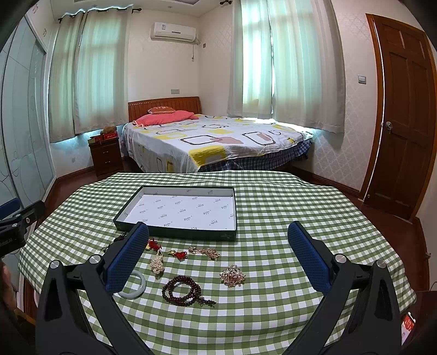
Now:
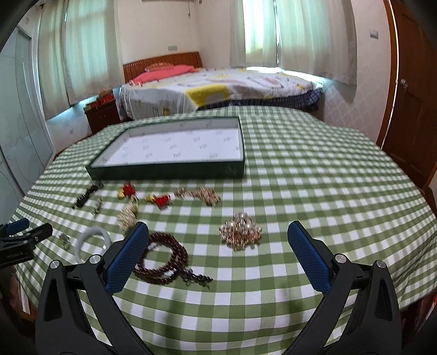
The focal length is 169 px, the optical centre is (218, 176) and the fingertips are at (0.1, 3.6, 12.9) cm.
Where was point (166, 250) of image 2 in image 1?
[186, 286]
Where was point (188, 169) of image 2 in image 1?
[197, 234]
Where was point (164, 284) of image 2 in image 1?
[187, 305]
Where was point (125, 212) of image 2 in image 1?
[157, 261]
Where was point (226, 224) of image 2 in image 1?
[224, 272]
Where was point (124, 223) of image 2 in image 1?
[156, 269]
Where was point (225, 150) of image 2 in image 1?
[222, 217]
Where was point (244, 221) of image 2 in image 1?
[235, 270]
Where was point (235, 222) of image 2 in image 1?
[229, 270]
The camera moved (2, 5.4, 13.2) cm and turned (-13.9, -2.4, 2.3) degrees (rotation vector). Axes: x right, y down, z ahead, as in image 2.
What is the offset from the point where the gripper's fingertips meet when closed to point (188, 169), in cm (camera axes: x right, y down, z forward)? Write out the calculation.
Match in image 1: (197, 234)
Lens distortion: too large to triangulate
Depth by eye ≈ 26.9 cm
Right of the camera = (x - centre x) × depth / focal length = (188 - 218) × 26.9 / 169 = -4.8 cm
Down from the camera = (y - centre y) × depth / focal length = (169 - 176) × 26.9 / 169 = -1.1 cm
Offset = (right, down, depth) - fingertips = (-4.8, -1.1, 26.9) - (0.1, 3.6, 12.9) = (-4.9, -4.7, 14.0) cm
Is that point where the fingertips would close? no
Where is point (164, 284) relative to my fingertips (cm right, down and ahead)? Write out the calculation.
Match in image 1: (187, 305)
Lens distortion: significant, but it mostly cancels in the depth
Corrected for the turn = (187, 305) rotated by (13.9, 2.4, -2.3) degrees = (202, 250)
Shift in x = 202 - 164 = 38 px
Pixels from centre = 202 - 218 = -16 px
Depth = (focal length × move right - pixels from centre × move ahead) / shift = (169 × 2 - (-16) × 13.2) / 38 = (338 - (-211.2)) / 38 = 549.2 / 38 = 14.5 cm
Right of the camera ≈ -5.7 cm
Down from the camera ≈ 11.4 cm
Offset = (right, down, depth) - fingertips = (-5.7, 11.4, 14.5) - (0.1, 3.6, 12.9) = (-5.8, 7.8, 1.6) cm
Is that point where the fingertips would close? no
